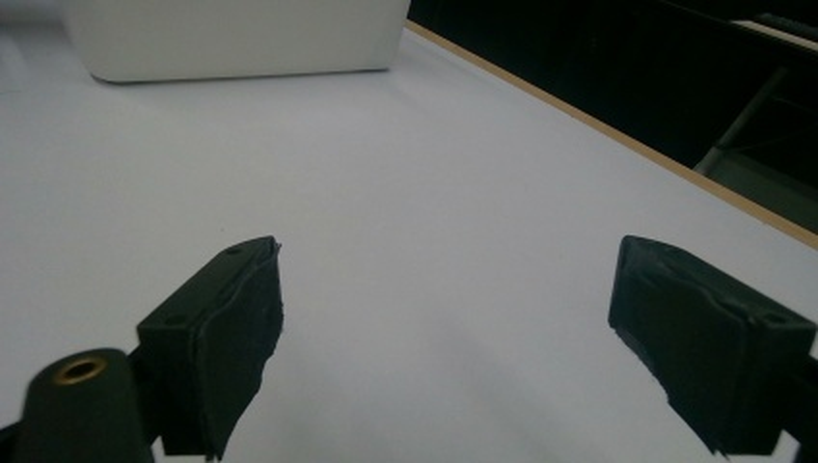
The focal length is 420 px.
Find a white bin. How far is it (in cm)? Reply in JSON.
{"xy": [143, 39], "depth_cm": 28.1}
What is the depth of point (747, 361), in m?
0.066
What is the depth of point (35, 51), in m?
0.303
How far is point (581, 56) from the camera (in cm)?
144.9
